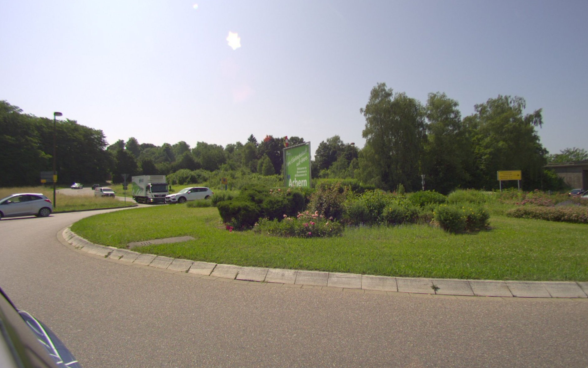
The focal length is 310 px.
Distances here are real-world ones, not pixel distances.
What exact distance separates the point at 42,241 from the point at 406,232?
1036 centimetres

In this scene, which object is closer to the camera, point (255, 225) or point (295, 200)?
point (255, 225)

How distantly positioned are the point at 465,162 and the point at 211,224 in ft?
197

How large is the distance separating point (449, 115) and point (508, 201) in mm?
44165

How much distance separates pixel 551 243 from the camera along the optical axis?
695 cm

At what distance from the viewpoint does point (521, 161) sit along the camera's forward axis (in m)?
63.6

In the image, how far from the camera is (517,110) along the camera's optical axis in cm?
6754

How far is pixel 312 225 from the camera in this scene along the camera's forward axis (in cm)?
795

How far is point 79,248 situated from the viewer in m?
7.69

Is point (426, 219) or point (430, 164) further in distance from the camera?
point (430, 164)

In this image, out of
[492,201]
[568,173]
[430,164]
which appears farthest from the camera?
[568,173]

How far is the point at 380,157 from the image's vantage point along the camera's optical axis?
4970 centimetres

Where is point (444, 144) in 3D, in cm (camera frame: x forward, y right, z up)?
(5203, 2526, 647)

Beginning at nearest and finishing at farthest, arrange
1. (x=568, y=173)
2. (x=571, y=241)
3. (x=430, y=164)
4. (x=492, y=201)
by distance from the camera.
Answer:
(x=571, y=241) → (x=492, y=201) → (x=430, y=164) → (x=568, y=173)

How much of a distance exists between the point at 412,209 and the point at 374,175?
1699 inches

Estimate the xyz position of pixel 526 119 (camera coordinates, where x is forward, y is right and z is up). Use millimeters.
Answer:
(67889, 50930, 13677)

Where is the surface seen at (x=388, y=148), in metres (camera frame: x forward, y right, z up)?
(50.34, 15.41, 5.65)

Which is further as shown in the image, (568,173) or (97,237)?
(568,173)

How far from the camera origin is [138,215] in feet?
49.3

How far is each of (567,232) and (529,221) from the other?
2.04 metres

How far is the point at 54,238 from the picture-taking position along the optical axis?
30.6 feet

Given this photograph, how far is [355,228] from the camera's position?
8987 mm

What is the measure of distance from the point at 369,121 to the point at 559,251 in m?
44.1
